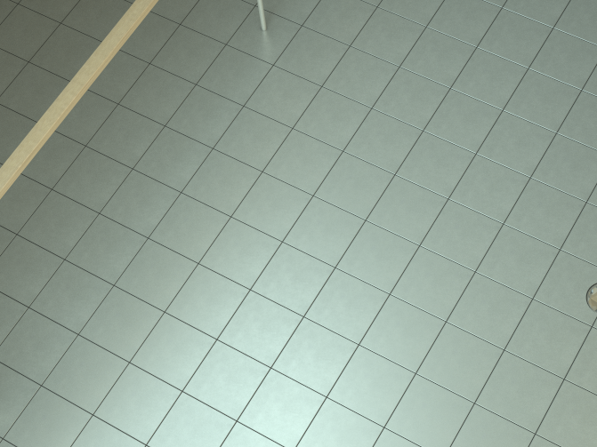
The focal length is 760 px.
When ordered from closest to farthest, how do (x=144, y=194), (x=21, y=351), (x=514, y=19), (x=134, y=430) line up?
1. (x=134, y=430)
2. (x=21, y=351)
3. (x=144, y=194)
4. (x=514, y=19)

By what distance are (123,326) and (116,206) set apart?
726mm

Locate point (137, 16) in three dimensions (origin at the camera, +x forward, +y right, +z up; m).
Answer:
(3.83, -0.71, 0.88)

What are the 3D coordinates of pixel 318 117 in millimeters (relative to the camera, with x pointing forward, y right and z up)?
(4570, 113, 557)

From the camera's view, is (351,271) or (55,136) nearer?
(351,271)

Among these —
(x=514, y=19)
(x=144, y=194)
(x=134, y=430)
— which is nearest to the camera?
(x=134, y=430)

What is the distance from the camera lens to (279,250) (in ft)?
13.5

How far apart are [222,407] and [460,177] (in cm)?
179

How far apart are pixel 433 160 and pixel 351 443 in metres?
1.67

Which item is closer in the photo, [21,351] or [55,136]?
[21,351]

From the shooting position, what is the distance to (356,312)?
388 centimetres

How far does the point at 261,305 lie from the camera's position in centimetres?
395

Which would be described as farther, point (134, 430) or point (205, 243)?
point (205, 243)

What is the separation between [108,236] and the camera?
425 cm

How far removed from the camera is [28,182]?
14.7 feet

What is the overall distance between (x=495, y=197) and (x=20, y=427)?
272 cm

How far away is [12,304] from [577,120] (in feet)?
10.5

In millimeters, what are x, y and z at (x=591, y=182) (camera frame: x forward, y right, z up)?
(4193, 1555, 209)

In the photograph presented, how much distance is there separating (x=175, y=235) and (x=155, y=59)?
1191 mm

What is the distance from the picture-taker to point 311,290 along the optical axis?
3971 mm

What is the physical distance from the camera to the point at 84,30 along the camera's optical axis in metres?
5.06

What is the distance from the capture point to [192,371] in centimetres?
377

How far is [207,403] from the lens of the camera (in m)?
3.67
